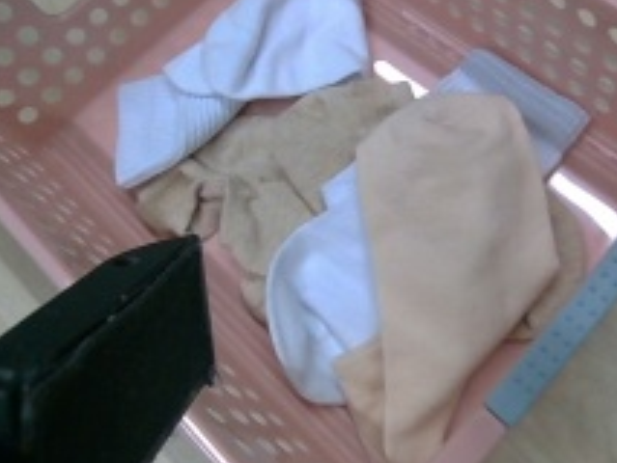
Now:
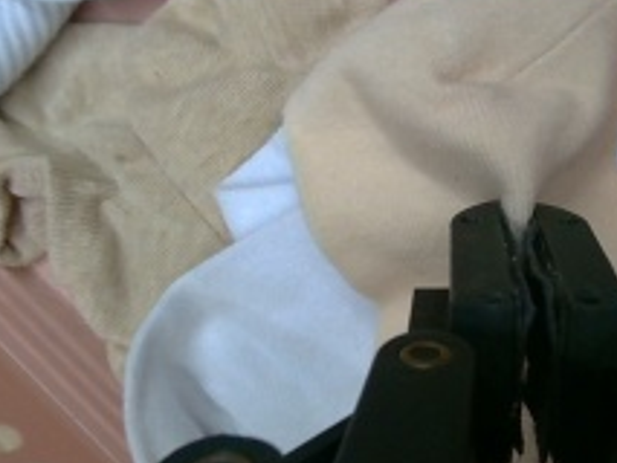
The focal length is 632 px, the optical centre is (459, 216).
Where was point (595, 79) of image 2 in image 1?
[517, 130]
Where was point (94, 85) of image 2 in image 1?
[249, 145]
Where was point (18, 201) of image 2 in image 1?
[201, 202]
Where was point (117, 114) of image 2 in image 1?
[261, 159]
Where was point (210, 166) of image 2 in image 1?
[317, 177]
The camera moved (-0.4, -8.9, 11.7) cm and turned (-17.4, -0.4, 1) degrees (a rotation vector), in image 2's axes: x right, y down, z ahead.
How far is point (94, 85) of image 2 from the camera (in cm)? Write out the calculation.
In image 1: (249, 145)
Lens distortion: small
Without the rotation = (249, 145) rotated by (17.4, 0.4, -1) degrees = (233, -58)
Shift in y = -58 - 85 = -143 px
Pixels from centre = -58 - 216 = -274 px
Depth = (focal length * move down - pixels from centre * move ahead) / shift = (632 * (-8.9) - (-274) * 11.7) / (-143) = (-5624.8 - (-3205.8)) / (-143) = -2419 / (-143) = 16.9 cm
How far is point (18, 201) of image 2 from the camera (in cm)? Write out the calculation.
In image 1: (201, 202)
Lens distortion: small
Without the rotation = (201, 202) rotated by (17.4, 0.4, -1) degrees = (190, 8)
Shift in y = 8 - 201 = -193 px
Pixels from centre = 8 - 216 = -208 px
Depth = (focal length * move down - pixels from centre * move ahead) / shift = (632 * (-8.9) - (-208) * 11.7) / (-193) = (-5624.8 - (-2433.6)) / (-193) = -3191.2 / (-193) = 16.5 cm
